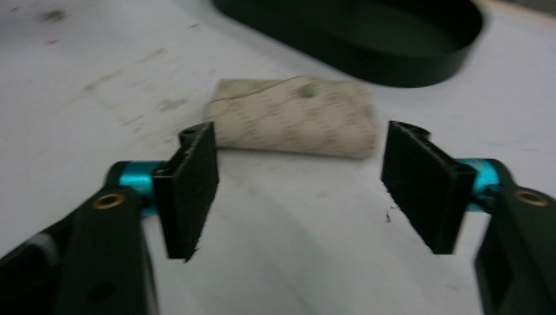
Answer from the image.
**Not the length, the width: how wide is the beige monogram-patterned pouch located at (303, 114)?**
Something like 49 mm.

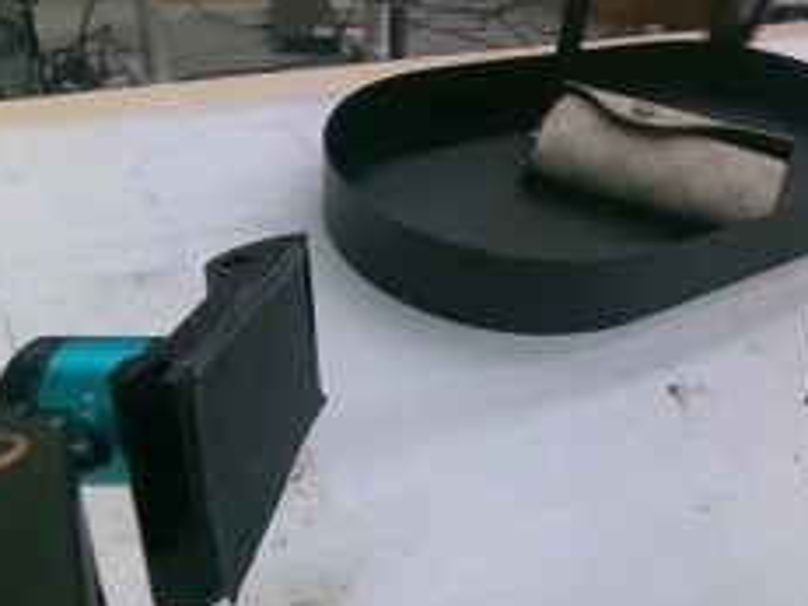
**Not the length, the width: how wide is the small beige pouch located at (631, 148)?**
Something like 41 mm.

